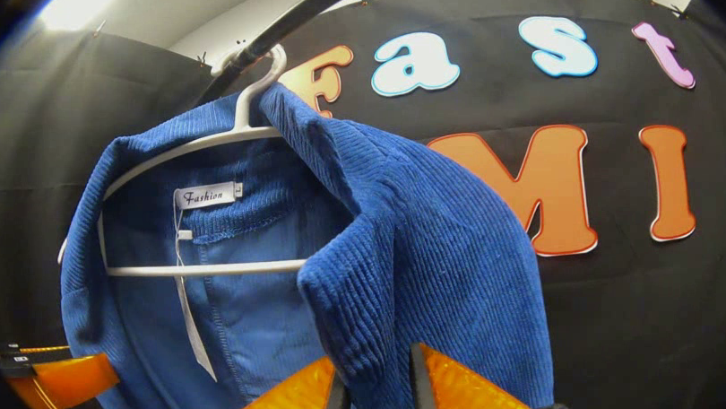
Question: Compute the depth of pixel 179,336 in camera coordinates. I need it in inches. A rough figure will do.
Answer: I'd say 8 inches.

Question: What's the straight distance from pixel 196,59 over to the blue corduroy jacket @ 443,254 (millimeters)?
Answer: Roughly 1290 millimeters.

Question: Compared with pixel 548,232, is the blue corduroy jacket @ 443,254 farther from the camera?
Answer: no

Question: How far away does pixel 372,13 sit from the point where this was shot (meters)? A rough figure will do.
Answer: Somewhere near 0.78 meters.

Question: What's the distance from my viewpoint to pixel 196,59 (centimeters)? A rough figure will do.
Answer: Roughly 91 centimeters.

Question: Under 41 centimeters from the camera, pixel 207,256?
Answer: yes

